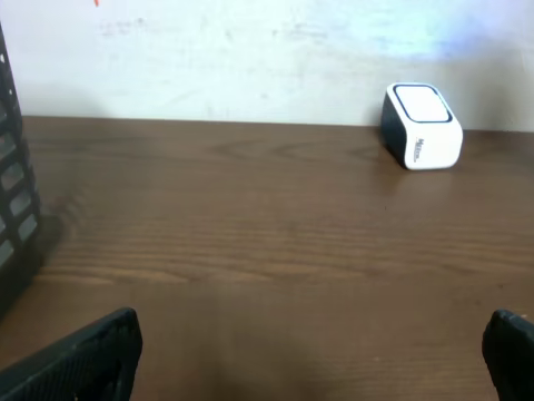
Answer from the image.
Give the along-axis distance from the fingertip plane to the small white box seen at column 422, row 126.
413mm forward.
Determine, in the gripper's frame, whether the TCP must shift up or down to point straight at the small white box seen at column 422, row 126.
Down.
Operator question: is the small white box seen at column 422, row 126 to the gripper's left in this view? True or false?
False.
